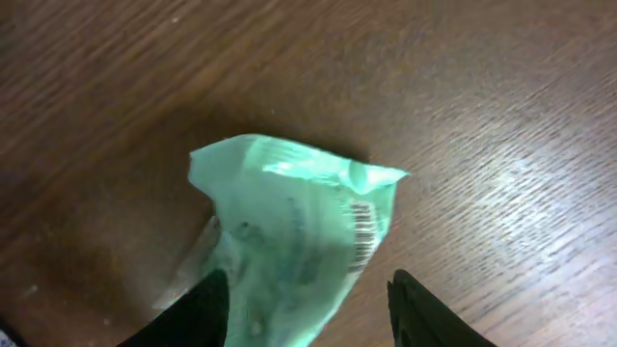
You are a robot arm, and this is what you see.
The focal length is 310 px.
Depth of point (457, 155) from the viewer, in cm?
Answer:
13.5 centimeters
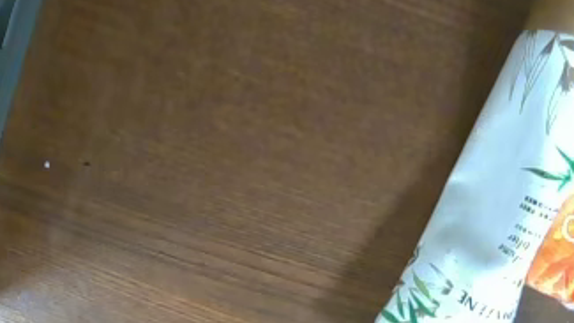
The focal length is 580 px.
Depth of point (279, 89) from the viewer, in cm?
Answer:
29.3 centimeters
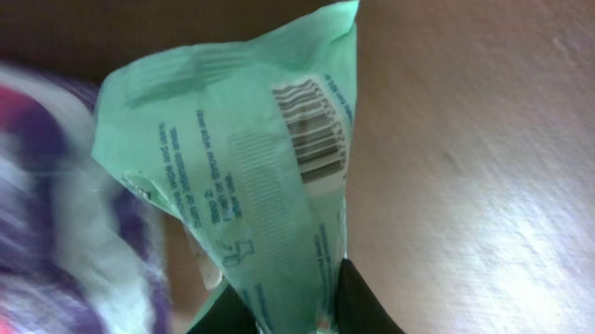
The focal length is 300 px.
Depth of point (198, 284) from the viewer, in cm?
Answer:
14.0 centimeters
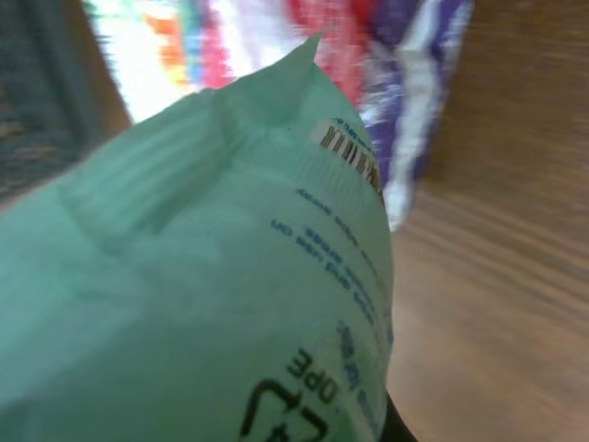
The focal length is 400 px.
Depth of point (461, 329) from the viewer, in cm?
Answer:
23.3 centimeters
